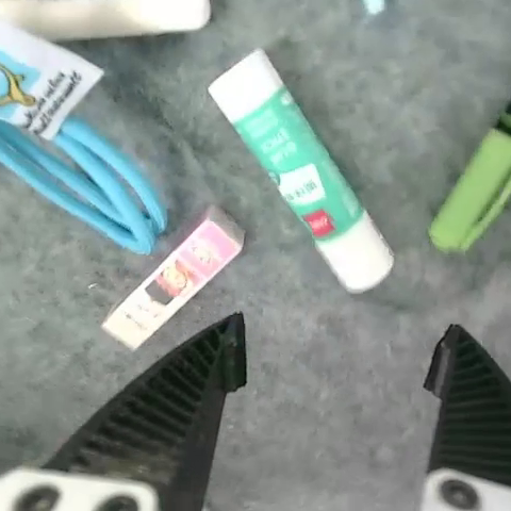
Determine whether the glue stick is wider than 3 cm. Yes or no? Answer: No.
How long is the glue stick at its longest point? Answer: 8.3 cm.
